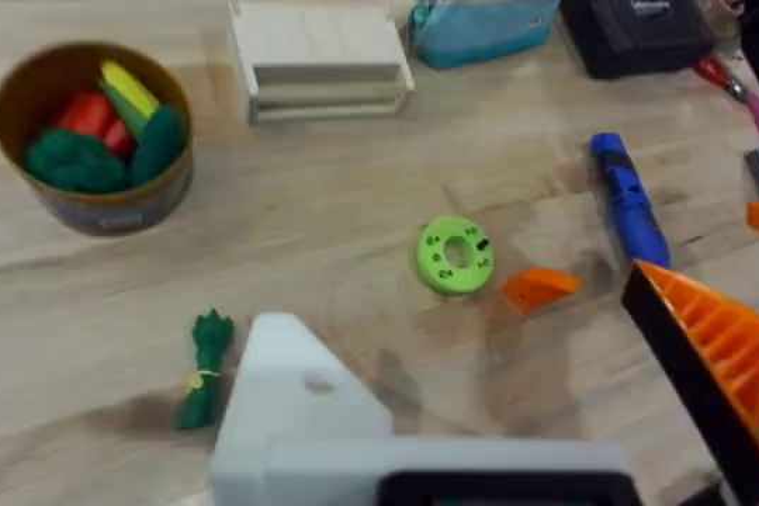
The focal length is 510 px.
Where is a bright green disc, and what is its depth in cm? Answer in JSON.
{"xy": [456, 279], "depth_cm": 55.1}
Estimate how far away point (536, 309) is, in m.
0.598
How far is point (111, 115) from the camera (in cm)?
43.6
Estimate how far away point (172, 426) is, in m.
0.436
